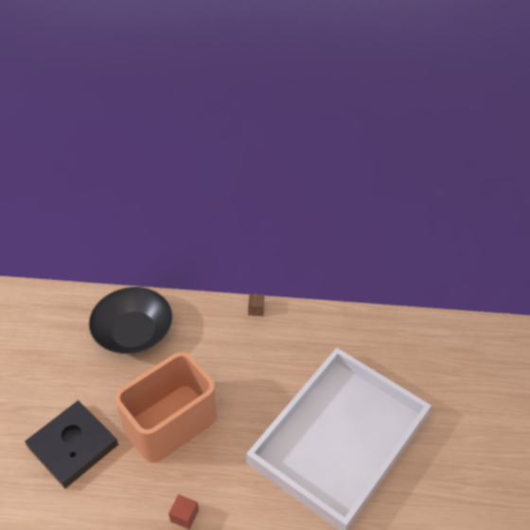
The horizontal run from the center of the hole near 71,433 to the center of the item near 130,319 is 18 centimetres.
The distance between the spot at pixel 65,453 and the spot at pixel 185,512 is 17 centimetres.
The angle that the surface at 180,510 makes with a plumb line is 90 degrees.
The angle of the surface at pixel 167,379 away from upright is 0 degrees.
